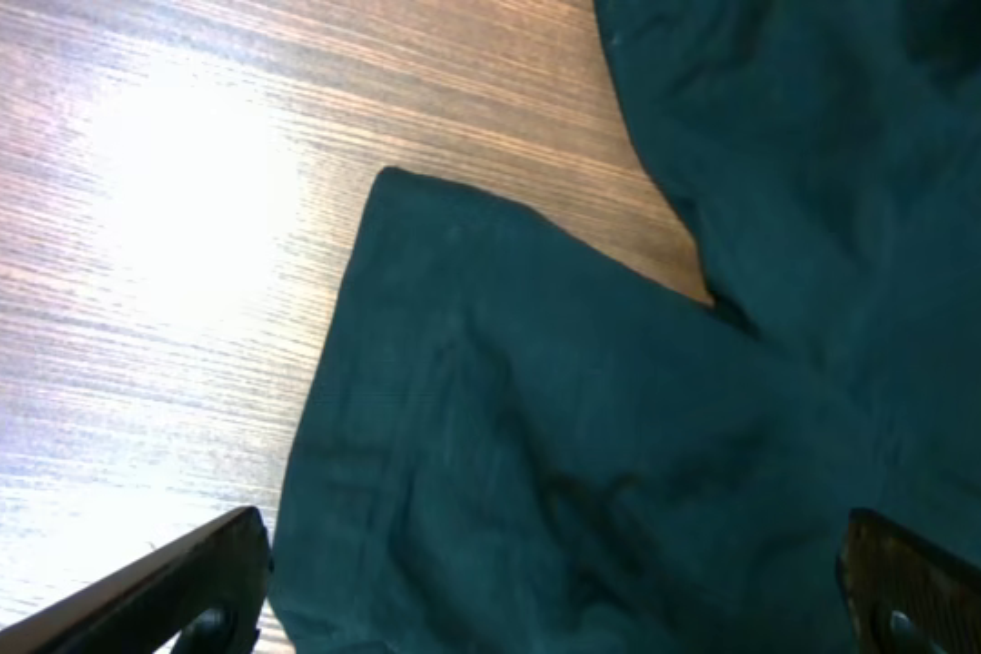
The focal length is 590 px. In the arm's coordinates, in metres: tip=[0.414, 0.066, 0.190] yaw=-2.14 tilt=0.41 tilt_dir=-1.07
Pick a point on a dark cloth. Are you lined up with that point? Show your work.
Dark cloth: at (591, 453)
Going straight down, the gripper lands at: (472, 357)
Error right in the image ≈ 0.063 m
Error up in the image ≈ -0.052 m
Image right, in the arm's axes = (cos(yaw), sin(yaw)) = (cos(-2.14), sin(-2.14)) = (-0.539, -0.842)
Image up, in the arm's axes = (-sin(yaw), cos(yaw)) = (0.842, -0.539)
Move = error right * image right + error up * image up = 0.063 * (-0.539, -0.842) + (-0.052) * (0.842, -0.539) = (-0.078, -0.025) m
Target = tip + move = (0.414, 0.066) + (-0.078, -0.025) = (0.336, 0.041) m
Length of the move = sqrt((-0.078)^2 + (-0.025)^2) = 0.082 m
Lined up (within 0.02 m)? 0.082 >= 0.02, so no
